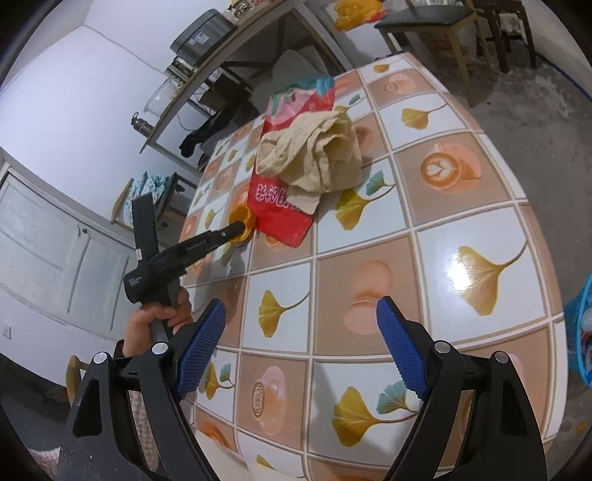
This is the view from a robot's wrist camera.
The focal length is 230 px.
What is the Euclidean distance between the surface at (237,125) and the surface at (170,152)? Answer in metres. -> 0.458 metres or so.
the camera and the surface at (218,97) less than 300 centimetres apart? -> Yes.
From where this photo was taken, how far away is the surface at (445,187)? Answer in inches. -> Estimated at 6.4 inches.
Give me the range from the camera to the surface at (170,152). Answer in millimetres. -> The camera is 1142 millimetres from the surface at (170,152).
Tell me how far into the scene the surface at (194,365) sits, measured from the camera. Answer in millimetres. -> Somewhere near 73 millimetres.
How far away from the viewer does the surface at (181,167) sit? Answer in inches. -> The surface at (181,167) sits about 60.6 inches away.
